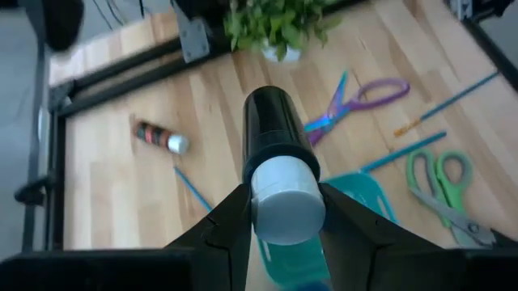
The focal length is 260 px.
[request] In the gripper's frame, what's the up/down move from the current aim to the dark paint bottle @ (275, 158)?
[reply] Up by 1.6 cm
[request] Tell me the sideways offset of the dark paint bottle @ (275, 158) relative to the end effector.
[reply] Left by 0.4 cm
